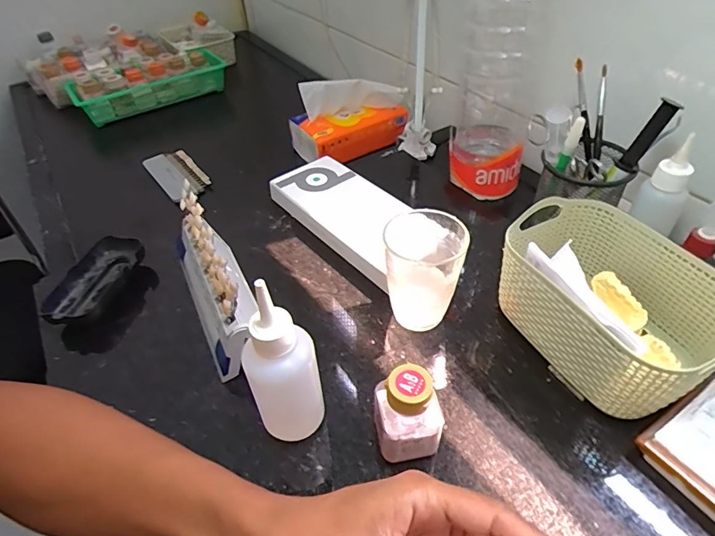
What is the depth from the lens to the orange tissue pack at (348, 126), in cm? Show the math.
Edge pixels: (288, 120), (408, 120)
True size parallel to the image plane: about 19.4 cm
Apparent size = 408 - 288 = 120 px
Focal length: about 450 px
Depth = focal length * true size / apparent size = 450 * 19.4 / 120 = 72.8 cm
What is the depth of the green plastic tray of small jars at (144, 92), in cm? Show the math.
Edge pixels: (73, 105), (225, 67)
True size parallel to the image plane: about 32.5 cm
Apparent size = sqrt((225 - 73)^2 + (105 - 67)^2) = 157 px
Depth = focal length * true size / apparent size = 450 * 32.5 / 157 = 93.2 cm
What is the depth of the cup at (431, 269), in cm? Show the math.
Edge pixels: (425, 208), (425, 331)
True size parallel to the image plane: about 10.7 cm
Apparent size = 331 - 208 = 123 px
Depth = focal length * true size / apparent size = 450 * 10.7 / 123 = 39.1 cm
